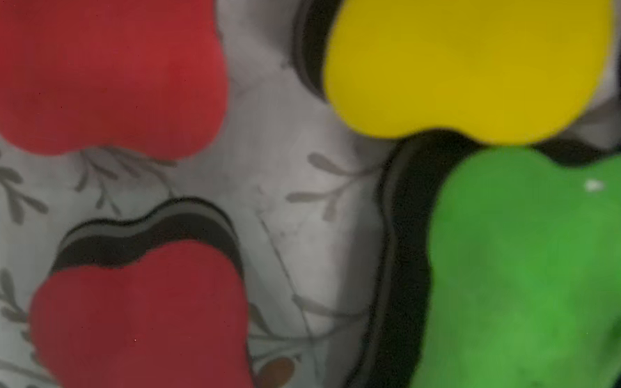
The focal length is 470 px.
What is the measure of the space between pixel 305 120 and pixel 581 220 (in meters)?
0.042

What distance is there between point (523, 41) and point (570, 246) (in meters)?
0.028

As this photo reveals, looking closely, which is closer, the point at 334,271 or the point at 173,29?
the point at 173,29

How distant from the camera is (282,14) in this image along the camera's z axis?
8.2 cm

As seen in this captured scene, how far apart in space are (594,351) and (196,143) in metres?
0.066

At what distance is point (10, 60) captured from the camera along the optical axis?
0.055 metres

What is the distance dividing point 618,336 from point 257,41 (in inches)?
2.71

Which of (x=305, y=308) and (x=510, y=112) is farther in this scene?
(x=305, y=308)

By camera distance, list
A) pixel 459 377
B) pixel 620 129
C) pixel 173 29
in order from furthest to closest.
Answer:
pixel 620 129
pixel 459 377
pixel 173 29

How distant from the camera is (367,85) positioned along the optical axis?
71mm

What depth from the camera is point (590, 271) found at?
3.24 inches

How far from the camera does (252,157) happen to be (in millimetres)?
89

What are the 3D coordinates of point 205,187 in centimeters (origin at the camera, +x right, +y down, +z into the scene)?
(-2.1, -0.1, 8.9)

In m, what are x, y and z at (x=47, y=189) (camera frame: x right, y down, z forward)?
(-0.051, -0.001, 0.081)

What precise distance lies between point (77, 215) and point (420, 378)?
0.216ft

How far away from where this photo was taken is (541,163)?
0.079 metres

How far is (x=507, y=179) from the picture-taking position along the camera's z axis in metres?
0.079

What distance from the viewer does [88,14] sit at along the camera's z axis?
0.184ft

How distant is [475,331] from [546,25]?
42 mm

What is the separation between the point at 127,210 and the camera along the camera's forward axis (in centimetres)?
8.7

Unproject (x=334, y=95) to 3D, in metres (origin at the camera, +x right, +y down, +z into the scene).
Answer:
(0.003, -0.013, 0.071)

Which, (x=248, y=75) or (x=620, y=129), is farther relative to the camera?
(x=620, y=129)

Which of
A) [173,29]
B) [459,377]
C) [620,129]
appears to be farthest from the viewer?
[620,129]
